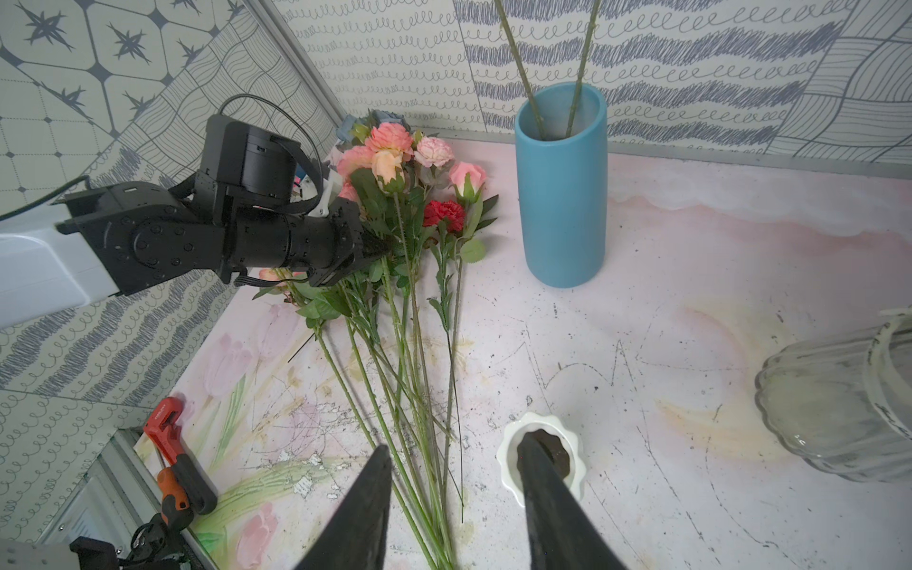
Operator: to line up with the blue vase, should the gripper go left or right?
Robot: right
Operator: With the camera as the reference point, is the red carnation farther or closer than the blue vase?
Robot: farther
Operator: Which vertical direction in image space increases the gripper's clearance from the blue vase?
Robot: down
Operator: If the red carnation were moved to the right, would it end up farther from the gripper? True or false?
Robot: false
